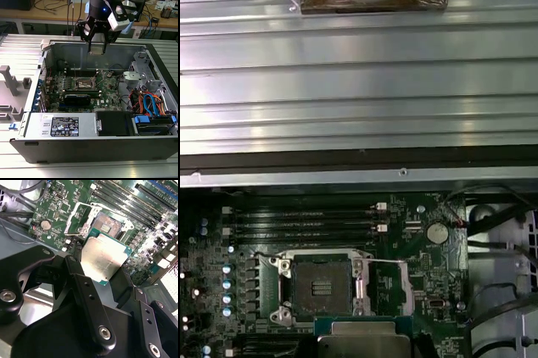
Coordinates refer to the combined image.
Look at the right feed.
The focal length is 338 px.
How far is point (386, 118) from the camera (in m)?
0.365
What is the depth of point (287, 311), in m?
0.324
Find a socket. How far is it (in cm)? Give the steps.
Pixel: (319, 286)
Endpoints: (277, 287), (365, 287)
Apparent size = 365 - 277 = 88 px
Real size ≈ 8.5 cm
Distance = focal length * real size / apparent size = 338 * 8.5 / 88 = 32.6 cm
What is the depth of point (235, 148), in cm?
37.0
